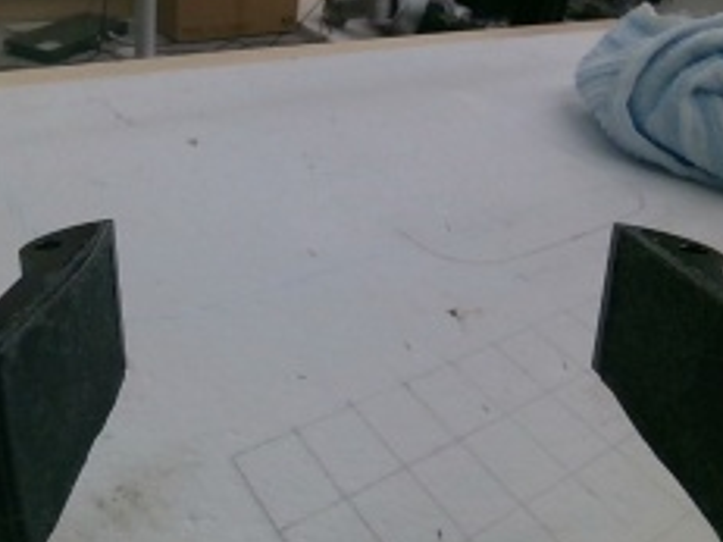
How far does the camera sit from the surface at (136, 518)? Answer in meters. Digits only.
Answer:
0.157
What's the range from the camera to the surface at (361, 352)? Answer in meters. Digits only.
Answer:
0.219
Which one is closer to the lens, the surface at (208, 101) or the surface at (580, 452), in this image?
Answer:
surface at (580, 452)
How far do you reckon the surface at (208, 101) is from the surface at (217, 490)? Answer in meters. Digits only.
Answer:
0.247
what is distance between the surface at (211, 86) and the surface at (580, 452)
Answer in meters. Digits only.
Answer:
0.282
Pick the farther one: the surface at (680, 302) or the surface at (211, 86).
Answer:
surface at (211, 86)
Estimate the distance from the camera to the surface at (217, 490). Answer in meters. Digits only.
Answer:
0.168
